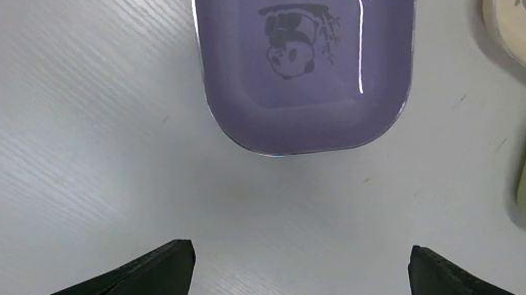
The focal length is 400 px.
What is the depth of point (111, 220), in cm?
29.8
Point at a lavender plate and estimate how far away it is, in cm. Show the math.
Position in the image: (307, 36)
Opposite edges: (201, 55), (411, 55)
Size in the image = 411 - 201 = 210 px
Physical size ≈ 14.3 cm
Depth = focal length * physical size / size in the image = 400 * 14.3 / 210 = 27.2 cm
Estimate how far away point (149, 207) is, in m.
0.30
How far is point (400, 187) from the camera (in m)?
0.35
